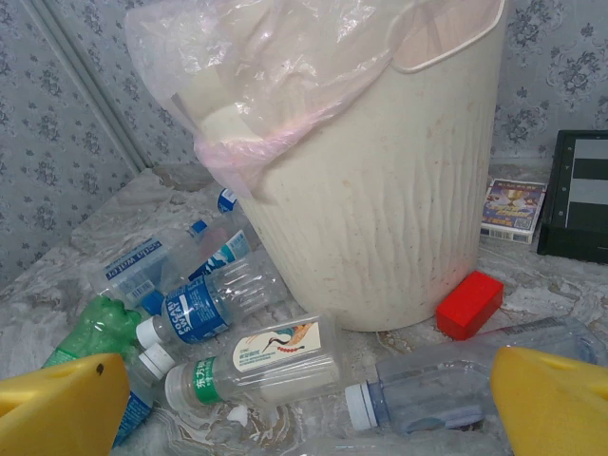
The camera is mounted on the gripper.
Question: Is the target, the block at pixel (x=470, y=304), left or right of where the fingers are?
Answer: right

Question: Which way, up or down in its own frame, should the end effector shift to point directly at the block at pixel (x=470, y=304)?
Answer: down

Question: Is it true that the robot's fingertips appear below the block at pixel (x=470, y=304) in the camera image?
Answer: yes

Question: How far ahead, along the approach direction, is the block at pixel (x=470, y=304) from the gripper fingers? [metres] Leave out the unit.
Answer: 0.194

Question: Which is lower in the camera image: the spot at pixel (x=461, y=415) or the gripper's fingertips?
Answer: the spot at pixel (x=461, y=415)

